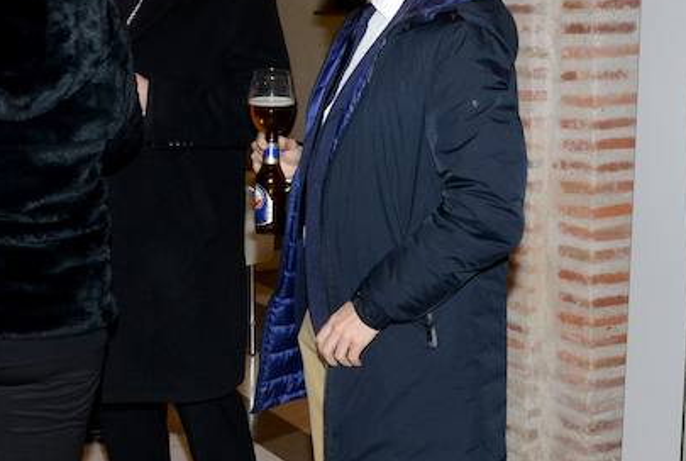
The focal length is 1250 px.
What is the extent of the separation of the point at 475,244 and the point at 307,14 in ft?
30.4

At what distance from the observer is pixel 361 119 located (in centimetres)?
243

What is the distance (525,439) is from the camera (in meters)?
4.39

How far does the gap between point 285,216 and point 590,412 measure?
70.4 inches

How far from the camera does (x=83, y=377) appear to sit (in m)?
2.34

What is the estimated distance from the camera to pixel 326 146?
2.51 metres

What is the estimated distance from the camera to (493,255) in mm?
2329

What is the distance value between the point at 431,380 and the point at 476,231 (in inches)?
12.8

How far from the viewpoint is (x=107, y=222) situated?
2.32 meters

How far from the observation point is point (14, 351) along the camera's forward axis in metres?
2.23

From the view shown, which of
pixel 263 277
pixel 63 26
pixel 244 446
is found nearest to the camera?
pixel 63 26

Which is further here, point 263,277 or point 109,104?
point 263,277

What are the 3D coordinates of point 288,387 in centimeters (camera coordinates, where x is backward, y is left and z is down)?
(-280, 12, 35)

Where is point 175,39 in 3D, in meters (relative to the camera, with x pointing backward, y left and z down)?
(-2.96, 0.40, -0.46)

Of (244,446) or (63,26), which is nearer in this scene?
(63,26)

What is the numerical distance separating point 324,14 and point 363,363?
351 inches

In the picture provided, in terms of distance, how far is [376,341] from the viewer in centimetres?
244

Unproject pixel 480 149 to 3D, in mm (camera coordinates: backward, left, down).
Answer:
(-2315, -248, -148)

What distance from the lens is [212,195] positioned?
9.96ft

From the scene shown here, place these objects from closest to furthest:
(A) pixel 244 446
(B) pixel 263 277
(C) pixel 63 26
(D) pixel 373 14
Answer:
1. (C) pixel 63 26
2. (D) pixel 373 14
3. (A) pixel 244 446
4. (B) pixel 263 277

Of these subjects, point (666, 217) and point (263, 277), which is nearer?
point (666, 217)

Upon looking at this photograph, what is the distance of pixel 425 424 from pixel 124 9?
1274 mm

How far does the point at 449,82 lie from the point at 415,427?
2.17ft
